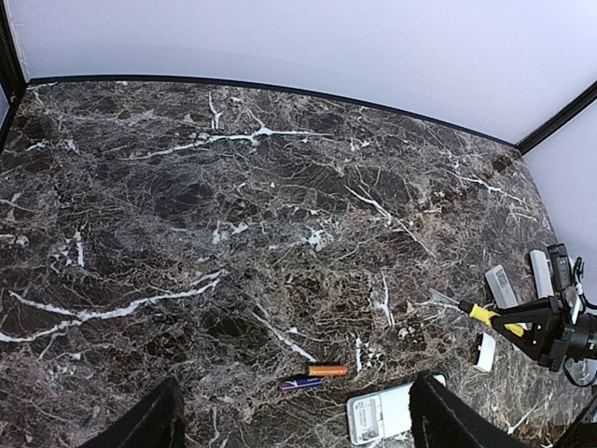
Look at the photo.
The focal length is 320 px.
Question: If the robot turns its camera a little to the right, does the yellow-handled screwdriver located at 488,315 move toward the middle of the view?
Answer: Yes

Question: Panning a tight window horizontally from the yellow-handled screwdriver located at 488,315 toward the orange battery located at 315,371: is that a pan to the right or left?
Answer: Left

